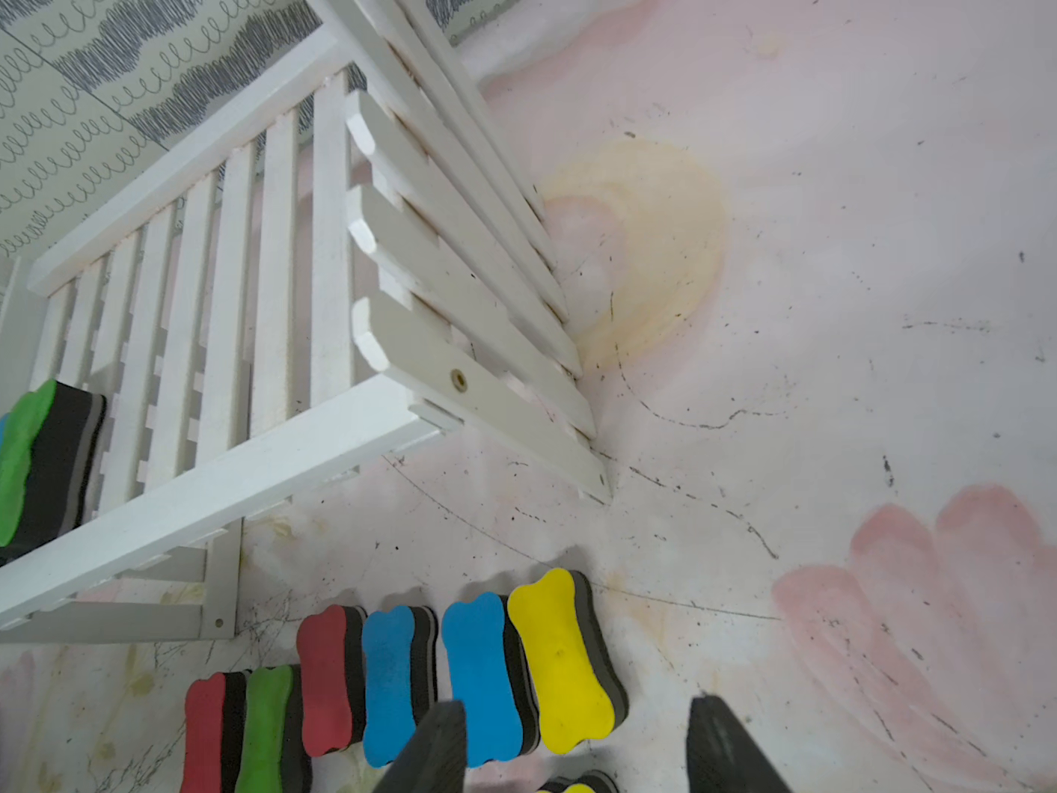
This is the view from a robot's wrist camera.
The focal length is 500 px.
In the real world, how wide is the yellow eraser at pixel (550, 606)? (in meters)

0.037 meters

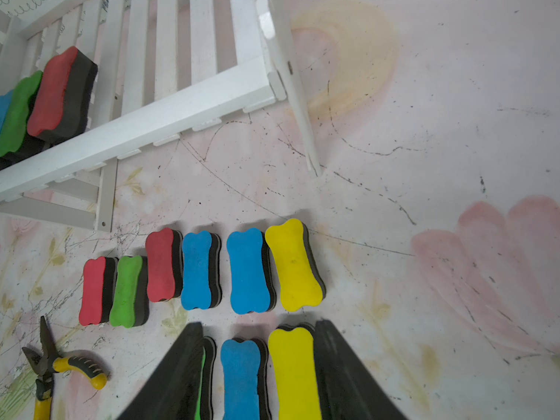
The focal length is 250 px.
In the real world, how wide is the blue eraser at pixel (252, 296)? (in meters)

0.038 meters

